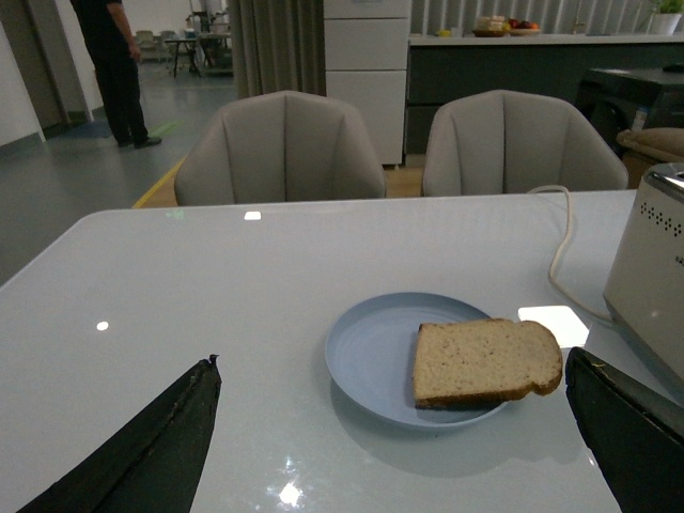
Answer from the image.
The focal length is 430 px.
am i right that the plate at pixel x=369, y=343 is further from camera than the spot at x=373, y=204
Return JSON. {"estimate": false}
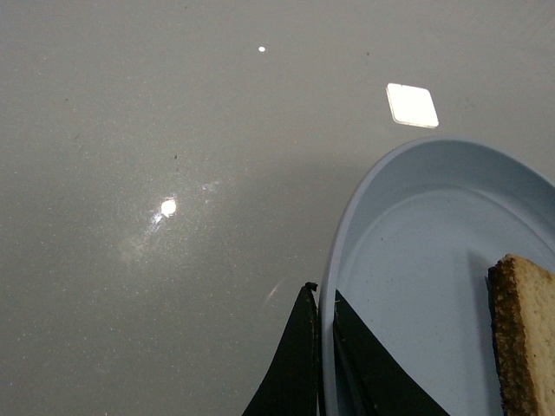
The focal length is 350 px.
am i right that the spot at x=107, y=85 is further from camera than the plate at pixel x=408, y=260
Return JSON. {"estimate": true}
